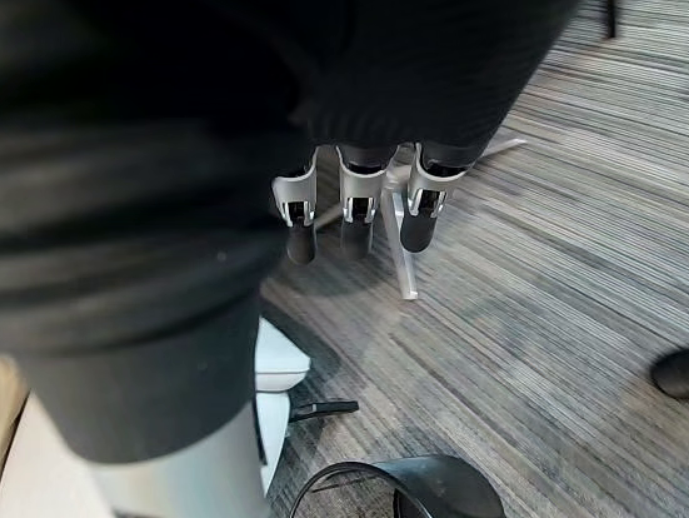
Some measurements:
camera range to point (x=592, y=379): 52.1 cm
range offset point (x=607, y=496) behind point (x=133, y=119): 43.0 cm
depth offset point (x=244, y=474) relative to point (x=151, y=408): 3.0 cm
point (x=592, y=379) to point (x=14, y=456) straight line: 95.4 cm
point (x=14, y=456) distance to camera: 63.7 cm
